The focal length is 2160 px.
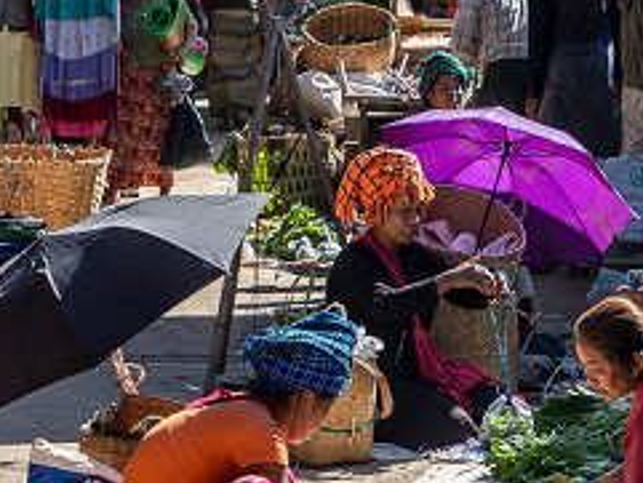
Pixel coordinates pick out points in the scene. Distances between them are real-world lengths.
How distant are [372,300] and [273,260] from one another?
4.59m

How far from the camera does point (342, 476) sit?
303 inches

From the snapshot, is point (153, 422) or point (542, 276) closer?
point (153, 422)

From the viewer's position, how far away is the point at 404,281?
795 cm

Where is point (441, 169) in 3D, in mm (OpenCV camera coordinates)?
(487, -292, 8744)

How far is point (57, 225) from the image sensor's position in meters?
11.8

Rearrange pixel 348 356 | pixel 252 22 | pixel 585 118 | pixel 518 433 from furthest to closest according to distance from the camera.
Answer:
pixel 252 22 > pixel 585 118 > pixel 518 433 > pixel 348 356

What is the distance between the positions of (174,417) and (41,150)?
655 cm

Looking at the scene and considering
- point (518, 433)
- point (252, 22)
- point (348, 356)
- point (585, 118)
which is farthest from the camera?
point (252, 22)

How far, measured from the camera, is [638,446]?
240 inches

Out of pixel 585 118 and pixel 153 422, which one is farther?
pixel 585 118

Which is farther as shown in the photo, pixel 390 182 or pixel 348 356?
pixel 390 182

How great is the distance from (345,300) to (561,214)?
4.53ft

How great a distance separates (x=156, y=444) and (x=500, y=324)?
10.2ft

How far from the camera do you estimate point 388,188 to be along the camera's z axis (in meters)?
7.85

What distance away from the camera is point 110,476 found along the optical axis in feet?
19.5

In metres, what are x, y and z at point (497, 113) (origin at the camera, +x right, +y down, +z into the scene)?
(0.74, -0.54, 8.99)

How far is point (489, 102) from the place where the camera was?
40.9ft

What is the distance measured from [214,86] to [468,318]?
10.6 meters

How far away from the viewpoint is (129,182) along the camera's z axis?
44.0 ft

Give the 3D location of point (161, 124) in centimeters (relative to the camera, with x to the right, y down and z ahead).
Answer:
(-100, -73, 1357)

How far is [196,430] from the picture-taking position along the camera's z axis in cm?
551

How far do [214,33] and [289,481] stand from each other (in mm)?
13323
